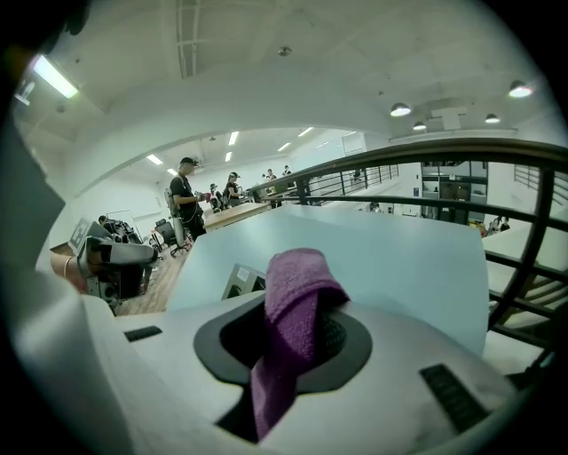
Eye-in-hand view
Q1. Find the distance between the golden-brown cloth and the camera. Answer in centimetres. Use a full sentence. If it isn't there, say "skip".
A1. skip

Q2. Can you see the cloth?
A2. yes

